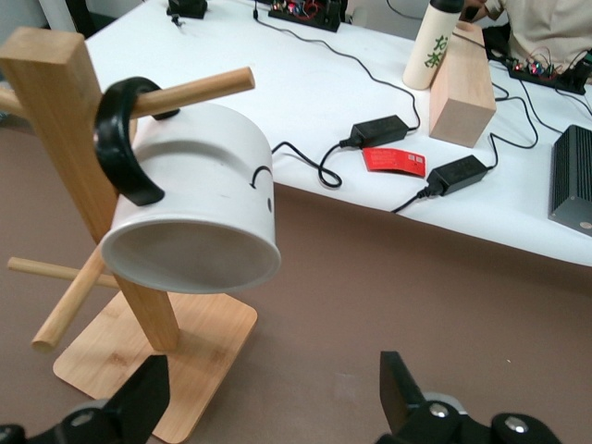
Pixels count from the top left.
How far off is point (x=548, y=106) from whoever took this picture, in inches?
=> ~35.2 inches
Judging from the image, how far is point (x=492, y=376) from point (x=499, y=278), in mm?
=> ~152 millimeters
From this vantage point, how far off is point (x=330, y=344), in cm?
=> ~42.9 centimeters
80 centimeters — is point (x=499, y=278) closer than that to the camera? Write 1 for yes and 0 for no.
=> 1
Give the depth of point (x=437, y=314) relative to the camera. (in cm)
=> ~47.3 centimeters
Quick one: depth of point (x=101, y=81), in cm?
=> ~70.0 centimeters
